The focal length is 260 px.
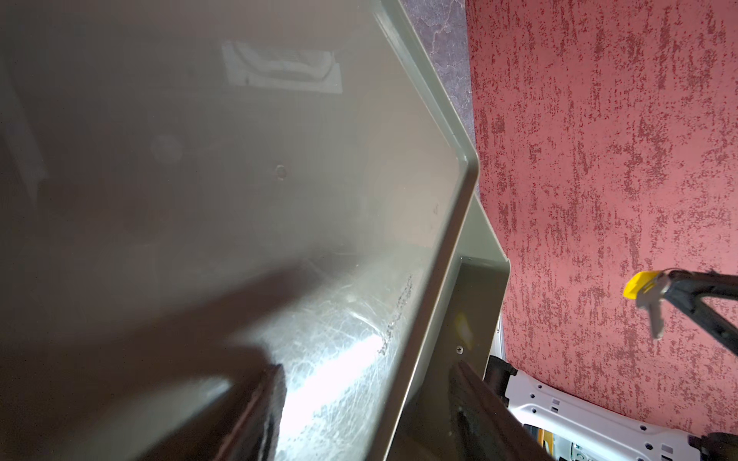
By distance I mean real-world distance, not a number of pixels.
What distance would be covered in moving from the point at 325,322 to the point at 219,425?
0.160 feet

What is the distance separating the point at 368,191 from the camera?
119 mm

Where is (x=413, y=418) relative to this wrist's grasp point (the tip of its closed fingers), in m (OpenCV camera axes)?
(0.047, 0.126, 0.162)

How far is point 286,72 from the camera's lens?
0.089 meters

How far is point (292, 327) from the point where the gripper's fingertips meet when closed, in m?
0.032

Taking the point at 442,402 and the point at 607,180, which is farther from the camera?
the point at 607,180

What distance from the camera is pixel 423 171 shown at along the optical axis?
0.146 meters

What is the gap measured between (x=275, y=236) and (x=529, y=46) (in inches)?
27.85

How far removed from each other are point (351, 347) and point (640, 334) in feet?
2.433

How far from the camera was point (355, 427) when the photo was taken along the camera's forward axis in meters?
0.123

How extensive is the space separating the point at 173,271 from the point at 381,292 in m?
0.086

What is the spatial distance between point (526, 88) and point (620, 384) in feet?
2.192

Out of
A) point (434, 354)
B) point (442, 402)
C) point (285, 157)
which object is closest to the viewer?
point (285, 157)

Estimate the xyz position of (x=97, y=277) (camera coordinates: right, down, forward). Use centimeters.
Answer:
(-6.6, 1.1, 6.3)

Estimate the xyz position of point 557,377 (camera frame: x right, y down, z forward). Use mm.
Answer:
(512, 373, 693)

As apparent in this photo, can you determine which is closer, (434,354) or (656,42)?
(434,354)

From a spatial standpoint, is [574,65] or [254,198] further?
[574,65]

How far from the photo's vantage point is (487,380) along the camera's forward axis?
42.0 centimetres

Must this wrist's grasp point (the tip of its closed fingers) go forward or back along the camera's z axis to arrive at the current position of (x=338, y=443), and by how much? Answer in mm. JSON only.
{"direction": "forward", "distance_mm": 21}

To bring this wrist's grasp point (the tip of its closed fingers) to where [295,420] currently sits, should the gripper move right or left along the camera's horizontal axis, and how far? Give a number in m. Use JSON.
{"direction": "left", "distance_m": 0.028}

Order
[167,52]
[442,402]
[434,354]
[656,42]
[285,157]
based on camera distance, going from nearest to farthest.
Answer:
[167,52], [285,157], [442,402], [434,354], [656,42]

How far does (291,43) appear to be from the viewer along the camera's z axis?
0.090 m

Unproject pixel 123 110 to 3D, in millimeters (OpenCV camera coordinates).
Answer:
(-59, -27, 63)

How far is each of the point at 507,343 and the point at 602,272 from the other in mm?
327

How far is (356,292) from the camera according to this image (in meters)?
0.119

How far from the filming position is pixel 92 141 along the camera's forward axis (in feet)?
0.197

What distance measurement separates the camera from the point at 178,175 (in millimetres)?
72
